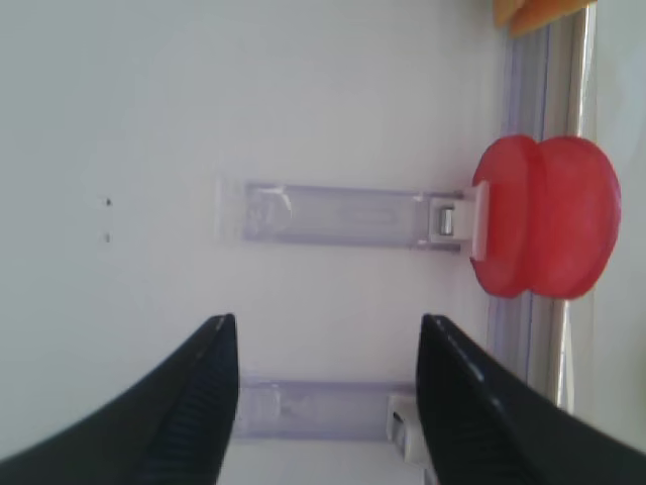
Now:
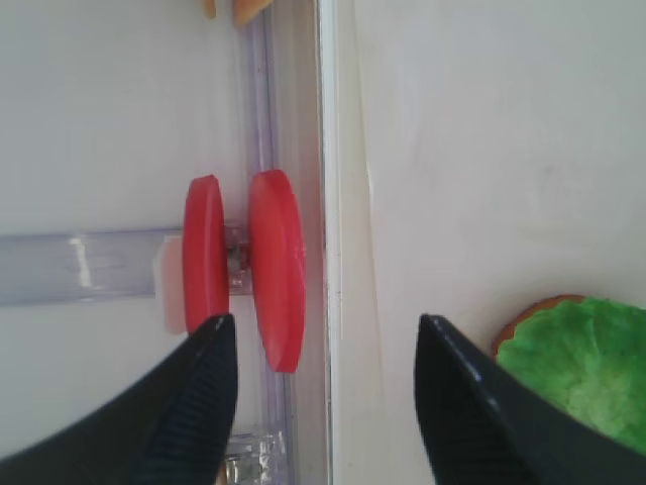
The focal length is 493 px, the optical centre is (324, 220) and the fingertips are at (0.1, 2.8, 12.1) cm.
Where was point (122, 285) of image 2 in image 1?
[391, 236]
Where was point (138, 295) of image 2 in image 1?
[402, 247]
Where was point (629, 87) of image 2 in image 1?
out of view
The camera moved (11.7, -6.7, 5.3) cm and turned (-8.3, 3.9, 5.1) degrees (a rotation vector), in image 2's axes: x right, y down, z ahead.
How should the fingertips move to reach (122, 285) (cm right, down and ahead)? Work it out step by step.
Match in image 1: (391, 236)
Lens distortion: small
Corrected for the turn = (391, 236) rotated by (8.3, -3.9, -5.1) degrees = (355, 160)
Parallax in x = 355 - 122 = 233 px
Pixels from centre = 355 - 324 = 31 px
Depth = (focal length × move right - pixels from centre × move ahead) / parallax = (493 × 11.7 - 31 × 5.3) / 233 = (5768.1 - 164.3) / 233 = 5603.8 / 233 = 24.1 cm
Right of the camera = (x - centre x) × depth / focal length = (122 - 324) × 24.1 / 493 = -9.9 cm
Down from the camera = (y - centre y) × depth / focal length = (285 - 220) × 24.1 / 493 = 3.2 cm
Offset = (right, down, depth) - fingertips = (-9.9, 3.2, 24.1) - (0.1, 2.8, 12.1) = (-10.0, 0.4, 12.0) cm
Between the fingers? no
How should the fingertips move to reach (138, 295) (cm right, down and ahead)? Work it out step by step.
Match in image 1: (402, 247)
Lens distortion: small
Corrected for the turn = (402, 247) rotated by (8.3, -3.9, -5.1) degrees = (367, 170)
Parallax in x = 367 - 138 = 229 px
Pixels from centre = 367 - 324 = 43 px
Depth = (focal length × move right - pixels from centre × move ahead) / parallax = (493 × 11.7 - 43 × 5.3) / 229 = (5768.1 - 227.9) / 229 = 5540.2 / 229 = 24.2 cm
Right of the camera = (x - centre x) × depth / focal length = (138 - 324) × 24.2 / 493 = -9.1 cm
Down from the camera = (y - centre y) × depth / focal length = (295 - 220) × 24.2 / 493 = 3.7 cm
Offset = (right, down, depth) - fingertips = (-9.1, 3.7, 24.2) - (0.1, 2.8, 12.1) = (-9.2, 0.9, 12.1) cm
Between the fingers? no
